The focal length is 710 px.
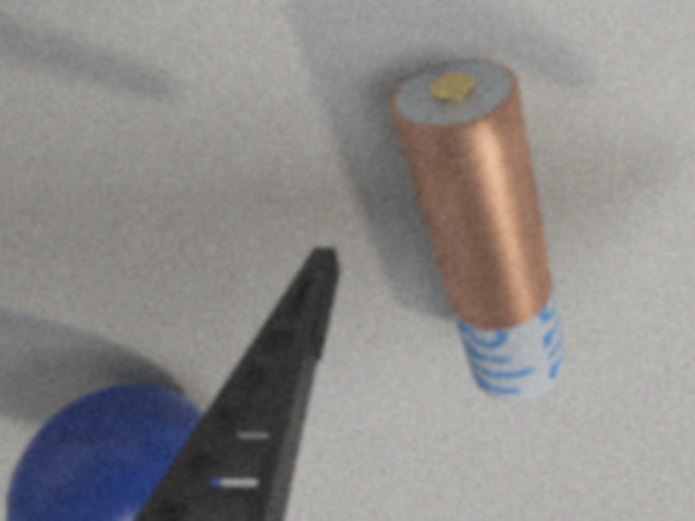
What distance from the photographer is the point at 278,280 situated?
0.530ft

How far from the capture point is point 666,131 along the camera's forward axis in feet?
0.393

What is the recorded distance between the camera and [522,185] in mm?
113

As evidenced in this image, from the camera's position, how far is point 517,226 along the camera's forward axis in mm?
117

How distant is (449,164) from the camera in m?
0.107

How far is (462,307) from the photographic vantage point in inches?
5.22

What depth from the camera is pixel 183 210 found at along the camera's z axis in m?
0.150

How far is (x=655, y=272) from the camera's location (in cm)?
14.5
